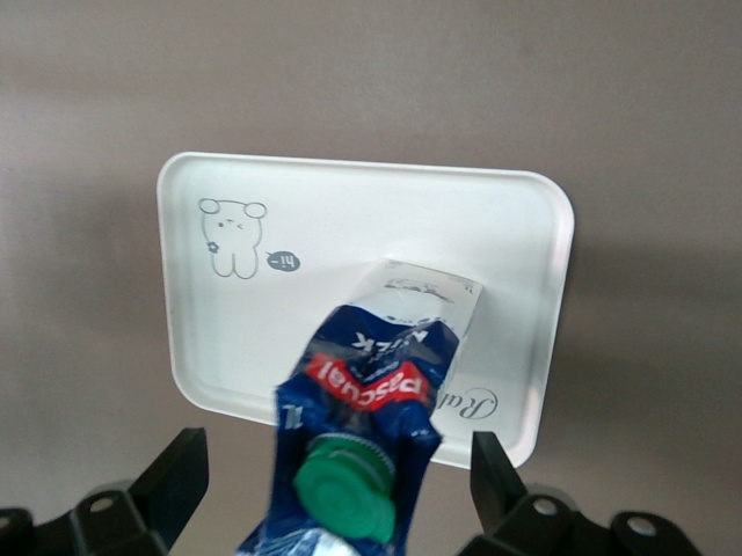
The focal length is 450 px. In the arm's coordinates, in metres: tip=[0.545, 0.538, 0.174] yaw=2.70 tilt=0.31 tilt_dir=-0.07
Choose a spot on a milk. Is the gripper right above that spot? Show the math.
Milk: at (377, 383)
Going straight down, the gripper lands at: (344, 442)
Error right in the picture: about 0.011 m
Error up in the picture: about 0.022 m
Picture right, in the arm's axes = (cos(yaw), sin(yaw)) = (cos(2.70), sin(2.70)) = (-0.904, 0.427)
Picture up, in the arm's axes = (-sin(yaw), cos(yaw)) = (-0.427, -0.904)
Move = error right * picture right + error up * picture up = 0.011 * (-0.904, 0.427) + 0.022 * (-0.427, -0.904) = (-0.019, -0.015) m
Goal = tip + move = (0.545, 0.538) + (-0.019, -0.015) = (0.526, 0.523) m
Length of the move = sqrt((-0.019)^2 + (-0.015)^2) = 0.024 m
Lined up (within 0.02 m)? 0.024 >= 0.02, so no
